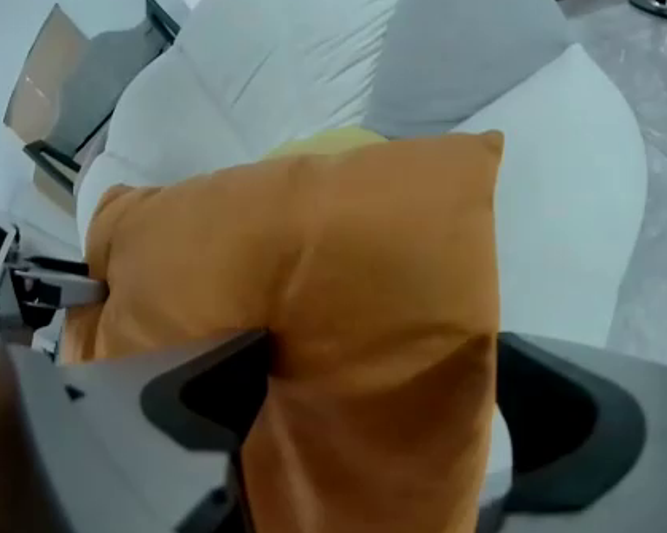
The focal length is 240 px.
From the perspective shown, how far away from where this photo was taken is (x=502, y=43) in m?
0.150

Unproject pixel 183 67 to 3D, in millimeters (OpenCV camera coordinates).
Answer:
(-305, -355, 331)

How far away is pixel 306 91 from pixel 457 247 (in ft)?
1.299

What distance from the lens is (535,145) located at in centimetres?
15.8

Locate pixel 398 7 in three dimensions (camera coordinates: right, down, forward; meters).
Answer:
(0.079, -0.362, 0.208)

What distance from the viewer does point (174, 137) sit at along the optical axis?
374 millimetres

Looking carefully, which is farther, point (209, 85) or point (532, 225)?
point (209, 85)

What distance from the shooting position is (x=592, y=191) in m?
0.118

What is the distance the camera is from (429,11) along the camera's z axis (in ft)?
0.602

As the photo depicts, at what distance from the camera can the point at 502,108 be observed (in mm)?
186

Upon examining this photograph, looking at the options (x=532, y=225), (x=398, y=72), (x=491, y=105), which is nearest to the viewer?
(x=532, y=225)

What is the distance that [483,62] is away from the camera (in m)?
0.175

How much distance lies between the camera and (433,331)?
0.072m

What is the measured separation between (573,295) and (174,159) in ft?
1.932

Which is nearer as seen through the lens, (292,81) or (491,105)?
(491,105)

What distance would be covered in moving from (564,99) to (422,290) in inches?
10.01

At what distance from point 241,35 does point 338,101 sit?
0.722 feet

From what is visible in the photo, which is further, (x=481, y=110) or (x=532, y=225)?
(x=481, y=110)

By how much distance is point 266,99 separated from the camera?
35.7cm

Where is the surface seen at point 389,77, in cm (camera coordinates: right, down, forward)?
(7.1, -26.3, 26.3)

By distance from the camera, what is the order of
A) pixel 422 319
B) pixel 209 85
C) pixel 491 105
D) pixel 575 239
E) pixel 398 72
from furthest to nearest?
pixel 209 85 → pixel 398 72 → pixel 491 105 → pixel 575 239 → pixel 422 319

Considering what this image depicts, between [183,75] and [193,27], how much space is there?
0.099 meters

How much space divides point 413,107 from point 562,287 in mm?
270
